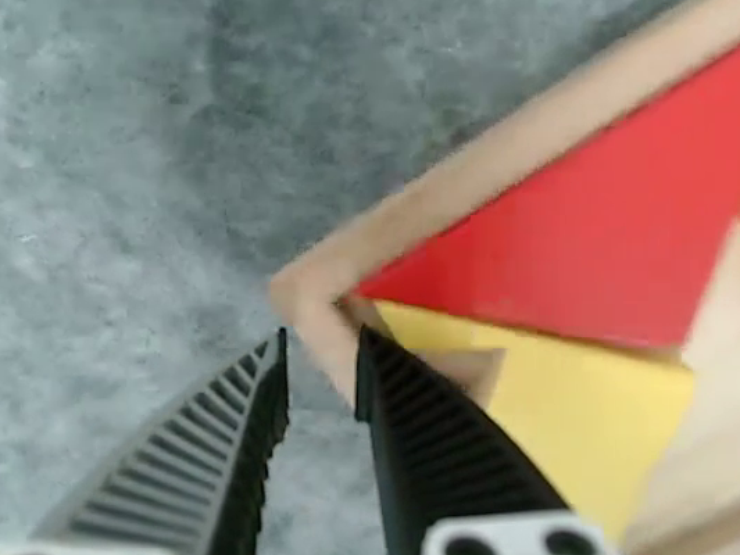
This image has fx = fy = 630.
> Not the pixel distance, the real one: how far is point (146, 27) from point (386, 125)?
43 mm
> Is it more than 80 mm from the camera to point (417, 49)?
Yep
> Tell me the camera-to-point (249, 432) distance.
95 mm
